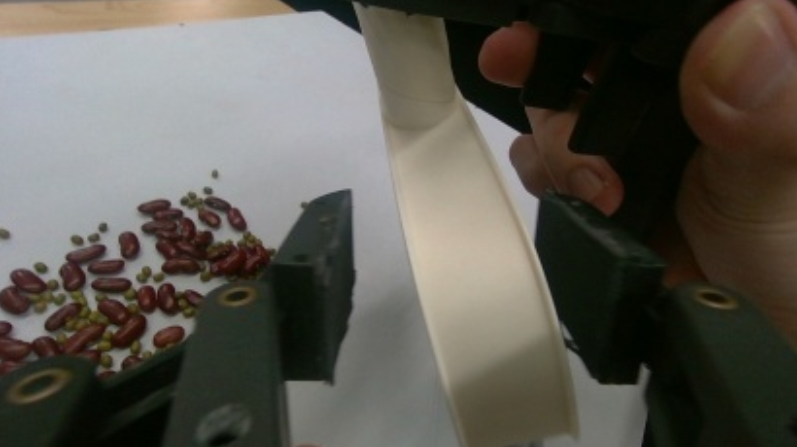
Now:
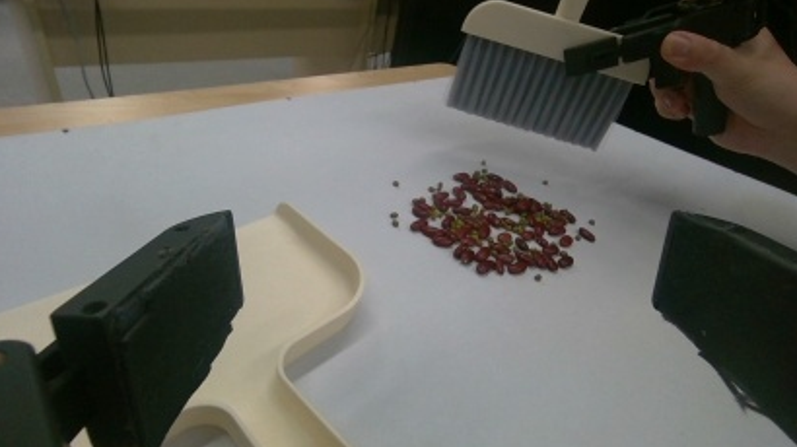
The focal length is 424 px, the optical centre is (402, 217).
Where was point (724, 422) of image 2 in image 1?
out of view
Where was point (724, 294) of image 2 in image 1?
on the gripper
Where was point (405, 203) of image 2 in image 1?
[3, 274]
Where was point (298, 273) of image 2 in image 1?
out of view
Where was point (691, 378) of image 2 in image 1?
out of view
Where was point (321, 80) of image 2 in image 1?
[29, 11]
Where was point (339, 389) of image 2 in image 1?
out of view
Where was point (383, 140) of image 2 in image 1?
[48, 136]
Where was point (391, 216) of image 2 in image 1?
out of view
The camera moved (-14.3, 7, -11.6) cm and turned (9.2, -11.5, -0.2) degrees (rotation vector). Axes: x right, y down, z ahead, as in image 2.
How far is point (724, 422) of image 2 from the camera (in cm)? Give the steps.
Match in image 1: out of view, so can't triangulate
Depth ≈ 21.5 cm
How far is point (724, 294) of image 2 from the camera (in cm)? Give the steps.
Match in image 1: it moves with the camera, so can't triangulate
Depth ≈ 7.5 cm
